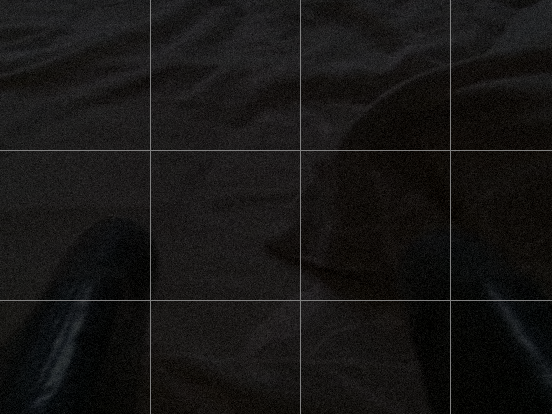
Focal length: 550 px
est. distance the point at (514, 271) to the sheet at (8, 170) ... 38 centimeters.
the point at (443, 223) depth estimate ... 32 centimeters.
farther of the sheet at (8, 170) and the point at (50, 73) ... The point at (50, 73).
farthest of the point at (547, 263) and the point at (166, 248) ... The point at (166, 248).
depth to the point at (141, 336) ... 9 centimeters.
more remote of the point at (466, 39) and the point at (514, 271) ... The point at (466, 39).
